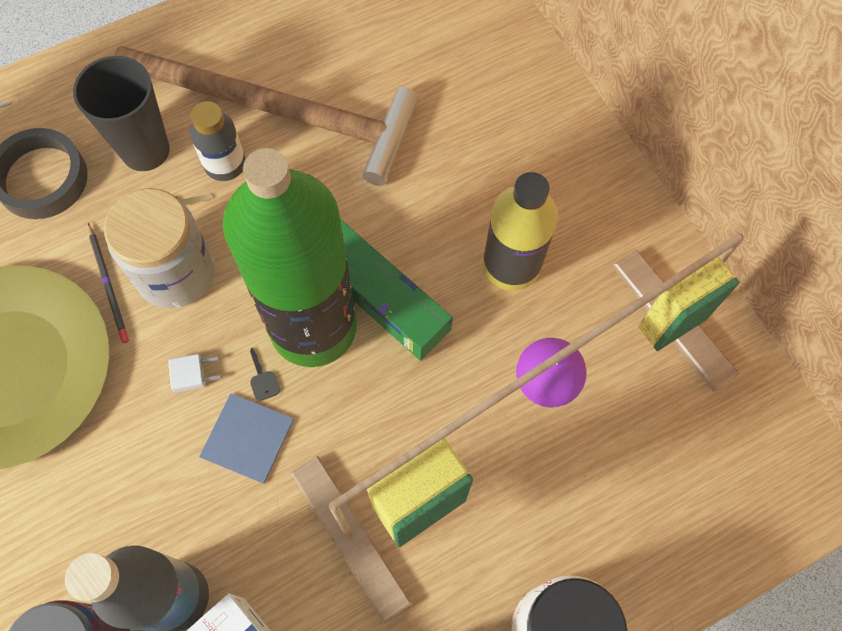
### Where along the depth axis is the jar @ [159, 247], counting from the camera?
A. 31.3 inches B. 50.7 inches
A.

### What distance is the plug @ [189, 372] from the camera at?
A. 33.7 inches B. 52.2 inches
A.

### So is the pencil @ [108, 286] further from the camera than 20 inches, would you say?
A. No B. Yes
B.

